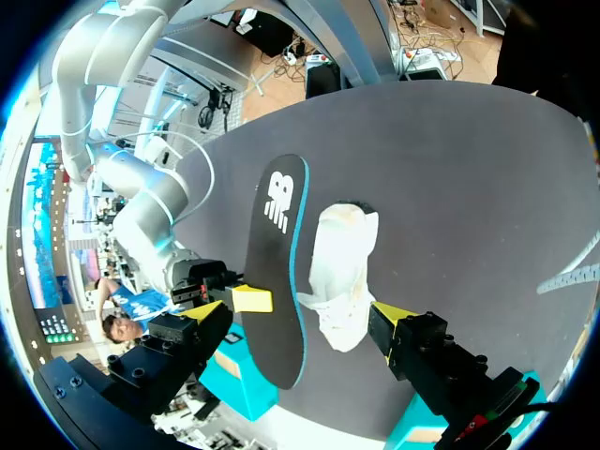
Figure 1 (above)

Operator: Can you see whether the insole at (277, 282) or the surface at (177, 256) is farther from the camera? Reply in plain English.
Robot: The surface at (177, 256) lies farther out.
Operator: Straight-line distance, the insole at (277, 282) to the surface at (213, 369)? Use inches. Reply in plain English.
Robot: It comes to 32.0 inches.
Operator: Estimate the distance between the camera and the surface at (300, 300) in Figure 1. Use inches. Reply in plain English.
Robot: Looks like 10.1 inches.
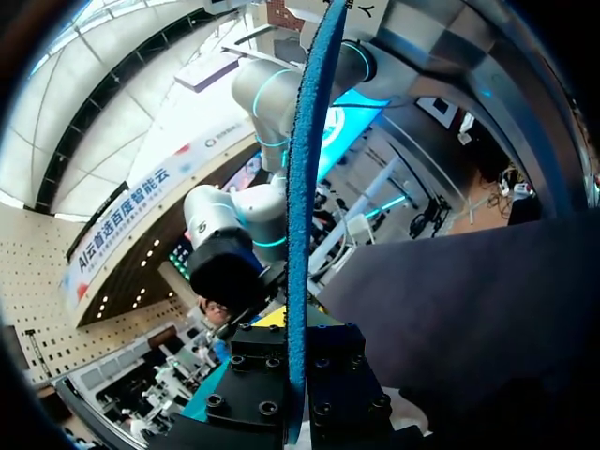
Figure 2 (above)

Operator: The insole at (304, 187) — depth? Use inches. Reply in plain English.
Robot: Roughly 2.2 inches from the viewpoint.
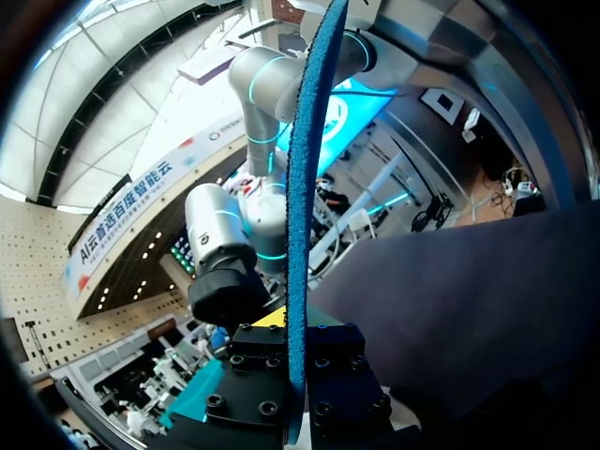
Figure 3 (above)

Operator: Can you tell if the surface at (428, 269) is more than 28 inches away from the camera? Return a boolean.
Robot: False
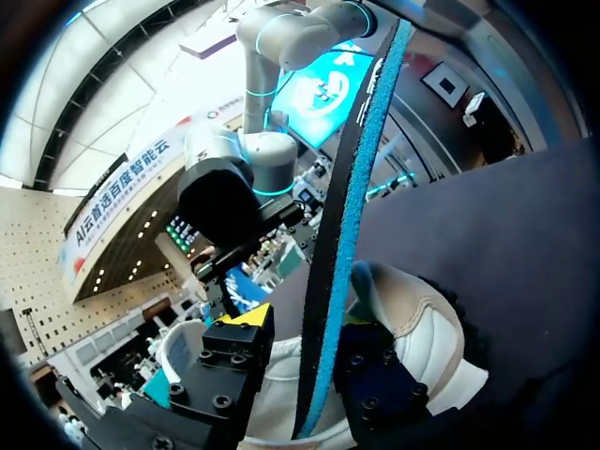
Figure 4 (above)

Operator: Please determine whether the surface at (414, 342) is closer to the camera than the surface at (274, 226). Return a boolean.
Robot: True
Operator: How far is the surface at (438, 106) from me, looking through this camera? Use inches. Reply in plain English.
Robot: Looks like 43.4 inches.
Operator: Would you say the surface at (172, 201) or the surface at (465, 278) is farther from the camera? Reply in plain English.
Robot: That would be the surface at (172, 201).
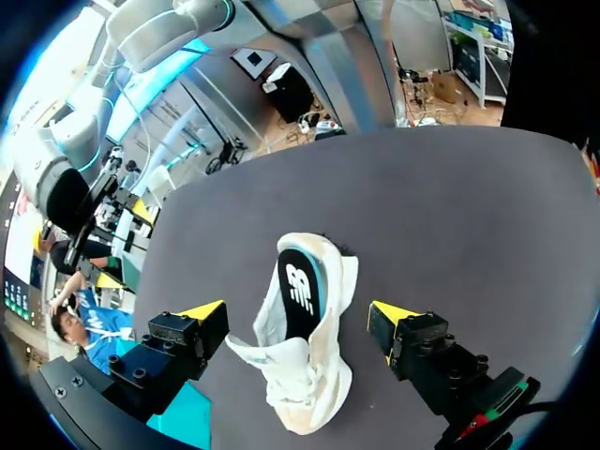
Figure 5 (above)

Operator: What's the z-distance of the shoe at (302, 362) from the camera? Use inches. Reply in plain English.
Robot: Looks like 5.8 inches.
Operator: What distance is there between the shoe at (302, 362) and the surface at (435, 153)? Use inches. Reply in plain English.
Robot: ~15.2 inches
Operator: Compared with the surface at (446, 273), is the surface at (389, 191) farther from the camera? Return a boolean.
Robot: True
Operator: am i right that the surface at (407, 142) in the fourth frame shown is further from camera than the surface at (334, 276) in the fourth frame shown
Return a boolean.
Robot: True
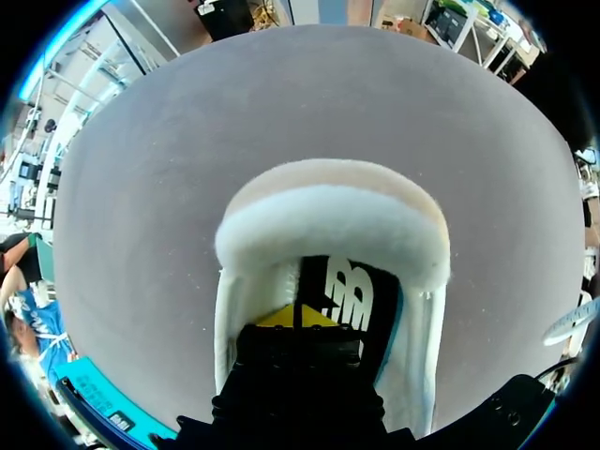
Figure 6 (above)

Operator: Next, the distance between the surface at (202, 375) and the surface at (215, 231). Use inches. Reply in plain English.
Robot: Best guess: 6.0 inches.
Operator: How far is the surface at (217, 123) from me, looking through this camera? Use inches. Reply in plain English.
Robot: Estimated at 6.4 inches.
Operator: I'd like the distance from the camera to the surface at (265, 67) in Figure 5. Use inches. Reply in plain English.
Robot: Approximately 55.8 inches.
